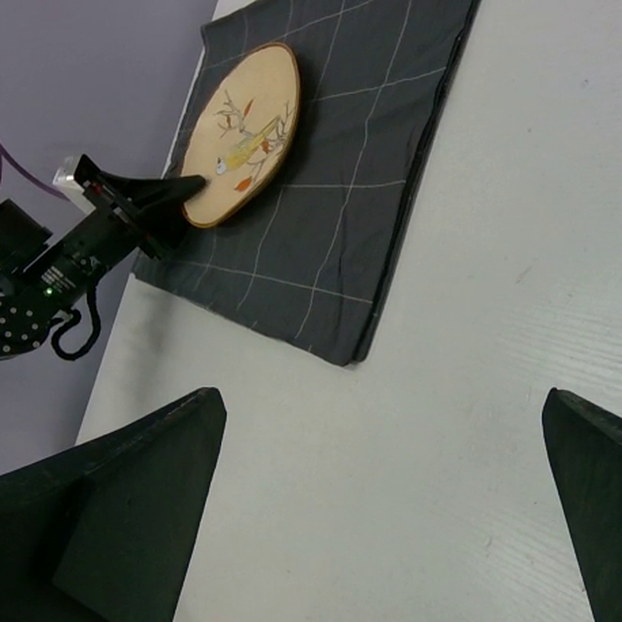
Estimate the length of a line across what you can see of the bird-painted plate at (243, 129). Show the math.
Real span ≈ 20.0 cm
Edge pixels: (197, 226), (286, 48)
Span in pixels = sqrt((286 - 197)^2 + (226 - 48)^2) = 199 px
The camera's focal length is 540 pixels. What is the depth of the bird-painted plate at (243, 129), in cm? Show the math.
Depth = focal length * real span / span in pixels = 540 * 20.0 / 199 = 54.3 cm
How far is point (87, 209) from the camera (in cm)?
61.3
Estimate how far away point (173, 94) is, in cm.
78.1
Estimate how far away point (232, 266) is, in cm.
52.6
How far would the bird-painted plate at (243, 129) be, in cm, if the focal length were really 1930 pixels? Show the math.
Depth = focal length * real span / span in pixels = 1930 * 20.0 / 199 = 194.0 cm
